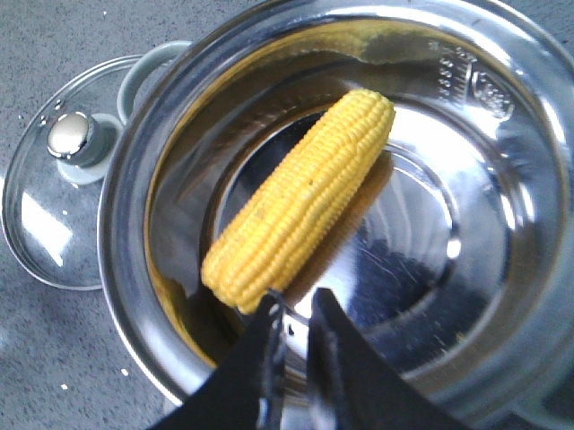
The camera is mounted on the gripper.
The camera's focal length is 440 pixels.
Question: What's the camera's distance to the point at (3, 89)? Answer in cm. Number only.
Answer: 49.5

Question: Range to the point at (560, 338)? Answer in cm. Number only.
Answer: 15.7

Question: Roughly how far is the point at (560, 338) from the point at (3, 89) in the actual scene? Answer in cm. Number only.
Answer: 56.6

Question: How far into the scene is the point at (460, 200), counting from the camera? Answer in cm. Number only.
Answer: 26.2

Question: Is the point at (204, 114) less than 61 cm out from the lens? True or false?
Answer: True.

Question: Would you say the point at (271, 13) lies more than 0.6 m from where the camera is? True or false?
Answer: False.

